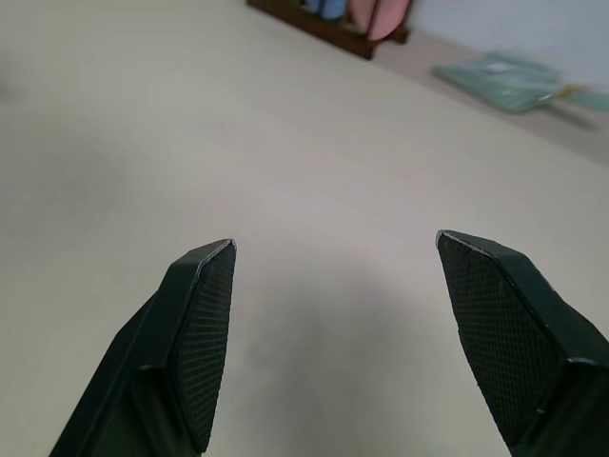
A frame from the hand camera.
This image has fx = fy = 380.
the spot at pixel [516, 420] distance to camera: 7 cm.
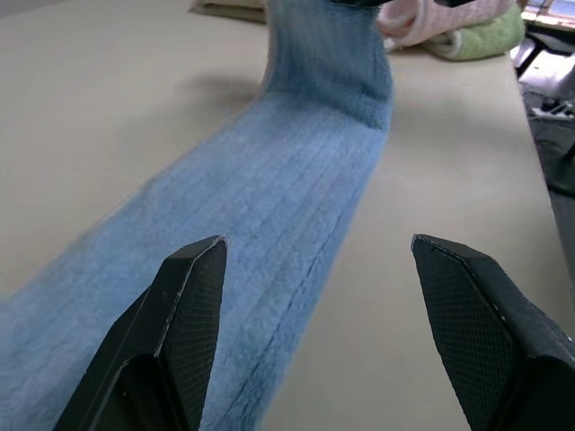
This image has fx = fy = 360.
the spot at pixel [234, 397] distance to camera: 13 cm.
